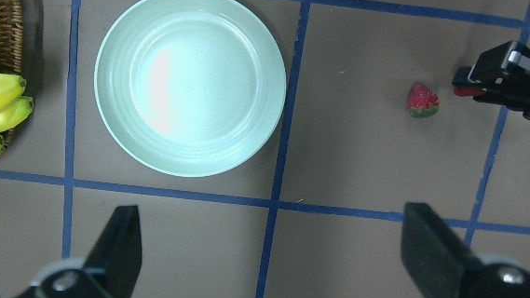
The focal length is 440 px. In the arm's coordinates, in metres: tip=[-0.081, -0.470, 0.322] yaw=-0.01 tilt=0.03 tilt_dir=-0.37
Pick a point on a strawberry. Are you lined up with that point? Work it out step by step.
Strawberry: at (423, 101)
Where the gripper would land: (248, 81)
Error right in the picture ≈ 0.181 m
Error up in the picture ≈ -0.022 m
Picture right, in the arm's axes = (cos(yaw), sin(yaw)) = (cos(-0.01), sin(-0.01)) = (1.000, -0.010)
Picture up, in the arm's axes = (-sin(yaw), cos(yaw)) = (0.010, 1.000)
Move = error right · picture right + error up · picture up = 0.181 · (1.000, -0.010) + (-0.022) · (0.010, 1.000) = (0.181, -0.024) m
New position = tip + move = (-0.081, -0.470) + (0.181, -0.024) = (0.100, -0.494) m
Length of the move = √(0.181² + (-0.024)²) = 0.183 m
Lined up (within 0.02 m)? 0.183 ≥ 0.02, so no
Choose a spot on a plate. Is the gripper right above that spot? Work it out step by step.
Plate: at (189, 80)
Where the gripper would land: (248, 81)
Error right in the picture ≈ -0.062 m
Error up in the picture ≈ 0.002 m
Picture right, in the arm's axes = (cos(yaw), sin(yaw)) = (cos(-0.01), sin(-0.01)) = (1.000, -0.010)
Picture up, in the arm's axes = (-sin(yaw), cos(yaw)) = (0.010, 1.000)
Move = error right · picture right + error up · picture up = -0.062 · (1.000, -0.010) + 0.002 · (0.010, 1.000) = (-0.062, 0.003) m
New position = tip + move = (-0.081, -0.470) + (-0.062, 0.003) = (-0.143, -0.467) m
Length of the move = √((-0.062)² + 0.003²) = 0.062 m
Lined up (within 0.02 m)? 0.062 ≥ 0.02, so no
